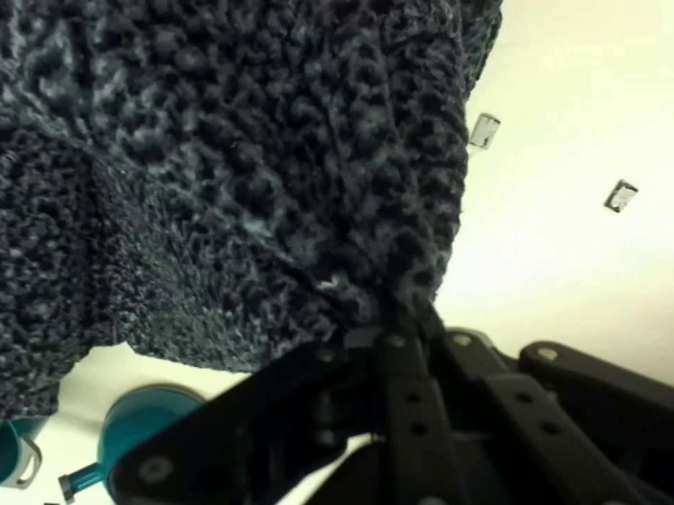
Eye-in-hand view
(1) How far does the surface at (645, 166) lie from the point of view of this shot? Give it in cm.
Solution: 44.7 cm
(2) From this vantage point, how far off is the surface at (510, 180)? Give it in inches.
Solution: 17.6 in
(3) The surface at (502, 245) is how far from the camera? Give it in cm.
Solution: 46.9 cm
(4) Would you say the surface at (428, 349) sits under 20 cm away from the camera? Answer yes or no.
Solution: Yes
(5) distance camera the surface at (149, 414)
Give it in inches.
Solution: 19.0 in
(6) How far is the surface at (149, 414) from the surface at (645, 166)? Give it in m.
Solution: 0.492 m
